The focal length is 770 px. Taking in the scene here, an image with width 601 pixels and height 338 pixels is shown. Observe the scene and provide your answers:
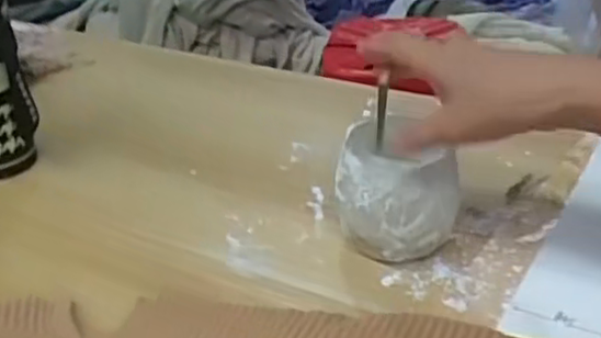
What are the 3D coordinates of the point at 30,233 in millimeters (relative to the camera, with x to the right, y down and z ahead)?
(-216, 51, 615)

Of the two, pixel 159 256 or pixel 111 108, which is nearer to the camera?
pixel 159 256

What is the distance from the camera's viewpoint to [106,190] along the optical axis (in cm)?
67.6

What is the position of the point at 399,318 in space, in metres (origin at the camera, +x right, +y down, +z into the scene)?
(0.063, 0.095, 0.494)

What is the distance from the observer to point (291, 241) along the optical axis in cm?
59.4

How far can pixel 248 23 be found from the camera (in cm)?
186.1

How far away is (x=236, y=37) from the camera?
1.90 metres

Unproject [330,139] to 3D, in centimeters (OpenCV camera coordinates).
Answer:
(2.8, -2.7, 73.1)

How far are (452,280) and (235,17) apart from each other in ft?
4.56

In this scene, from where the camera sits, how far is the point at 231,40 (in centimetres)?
190.4

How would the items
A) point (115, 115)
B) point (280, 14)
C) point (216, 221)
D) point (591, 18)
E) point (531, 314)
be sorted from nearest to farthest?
point (531, 314) → point (216, 221) → point (115, 115) → point (280, 14) → point (591, 18)

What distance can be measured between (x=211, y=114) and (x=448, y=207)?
1.031 feet

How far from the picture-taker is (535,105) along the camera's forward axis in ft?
1.34

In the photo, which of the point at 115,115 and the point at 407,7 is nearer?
the point at 115,115

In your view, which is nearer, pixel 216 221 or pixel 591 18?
pixel 216 221

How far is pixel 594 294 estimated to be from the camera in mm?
513

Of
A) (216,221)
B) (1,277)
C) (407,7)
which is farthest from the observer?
(407,7)

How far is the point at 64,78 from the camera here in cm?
83.9

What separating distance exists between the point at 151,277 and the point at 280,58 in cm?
144.6

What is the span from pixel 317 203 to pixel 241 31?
4.262 feet

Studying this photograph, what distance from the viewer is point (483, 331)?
0.48m

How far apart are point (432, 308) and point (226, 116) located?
0.32 m

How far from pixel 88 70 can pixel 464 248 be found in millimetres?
483
